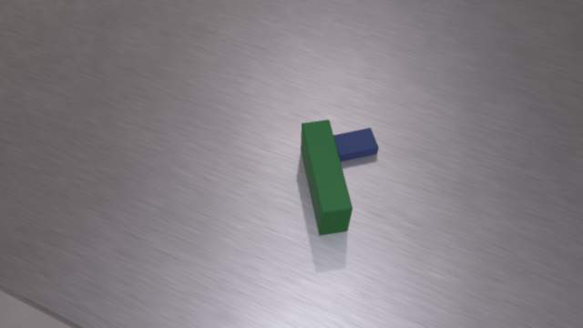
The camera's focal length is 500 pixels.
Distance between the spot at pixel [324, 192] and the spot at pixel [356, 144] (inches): 3.0 inches
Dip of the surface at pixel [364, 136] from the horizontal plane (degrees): 0°
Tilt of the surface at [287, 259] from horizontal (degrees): 0°
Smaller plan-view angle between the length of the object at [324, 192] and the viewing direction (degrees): 10°
